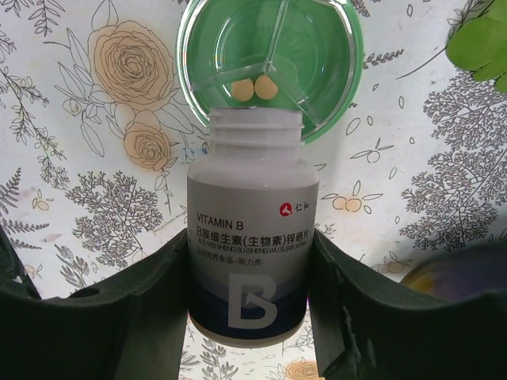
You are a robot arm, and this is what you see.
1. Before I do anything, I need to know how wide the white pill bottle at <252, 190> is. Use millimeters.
45 mm.
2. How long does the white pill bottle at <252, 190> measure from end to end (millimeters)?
83 mm.
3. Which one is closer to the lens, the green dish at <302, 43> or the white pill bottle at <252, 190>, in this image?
The white pill bottle.
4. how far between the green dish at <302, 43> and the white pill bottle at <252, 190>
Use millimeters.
70 mm.
